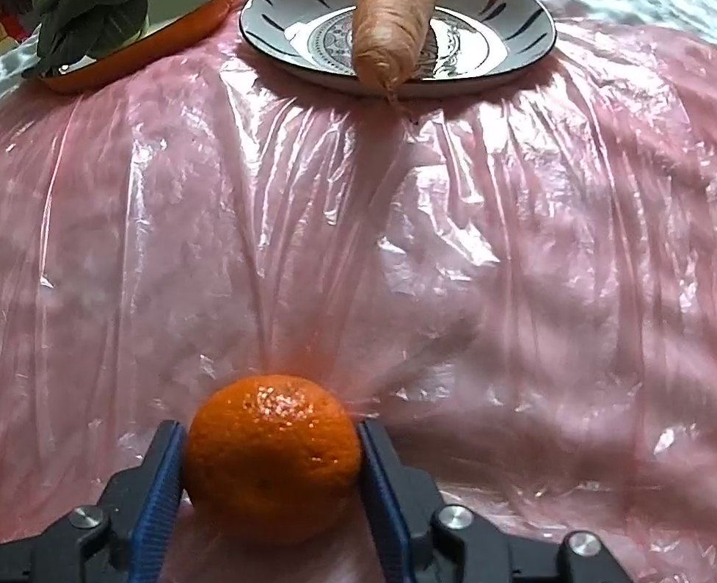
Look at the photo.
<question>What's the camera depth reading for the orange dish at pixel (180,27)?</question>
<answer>23.6 cm</answer>
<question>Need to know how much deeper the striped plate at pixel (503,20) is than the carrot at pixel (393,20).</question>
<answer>7.9 cm</answer>
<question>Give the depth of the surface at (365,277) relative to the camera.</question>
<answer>14.0 cm</answer>
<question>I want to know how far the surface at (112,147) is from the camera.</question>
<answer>17.8 cm</answer>
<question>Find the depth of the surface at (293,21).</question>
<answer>25.8 cm</answer>
